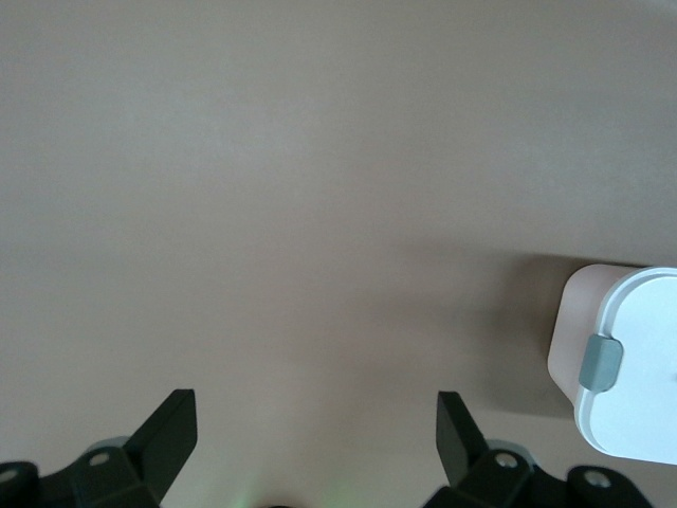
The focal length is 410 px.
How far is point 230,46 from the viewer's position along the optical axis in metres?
0.546

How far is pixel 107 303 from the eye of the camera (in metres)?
0.614

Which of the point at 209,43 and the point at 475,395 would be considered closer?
the point at 209,43

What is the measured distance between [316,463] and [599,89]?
69.0 centimetres

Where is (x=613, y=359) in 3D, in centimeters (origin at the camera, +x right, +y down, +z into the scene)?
(30.5, 11.3, 45.7)

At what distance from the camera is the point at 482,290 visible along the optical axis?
23.75 inches

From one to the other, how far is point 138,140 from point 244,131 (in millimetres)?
152

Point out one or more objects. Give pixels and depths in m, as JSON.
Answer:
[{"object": "box", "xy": [623, 361], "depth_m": 0.463}]

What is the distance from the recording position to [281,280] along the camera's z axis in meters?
0.604

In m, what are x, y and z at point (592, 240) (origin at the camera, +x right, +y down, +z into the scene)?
(0.363, -0.026, 0.588)

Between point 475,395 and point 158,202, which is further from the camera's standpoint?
point 475,395

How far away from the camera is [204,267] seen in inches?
23.71

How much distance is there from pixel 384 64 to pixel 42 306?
61.5 centimetres

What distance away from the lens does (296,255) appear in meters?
0.597

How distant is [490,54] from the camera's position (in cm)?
54.4

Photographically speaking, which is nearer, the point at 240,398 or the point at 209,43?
the point at 209,43

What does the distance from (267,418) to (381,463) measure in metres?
0.198

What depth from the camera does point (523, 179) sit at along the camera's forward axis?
0.573 metres
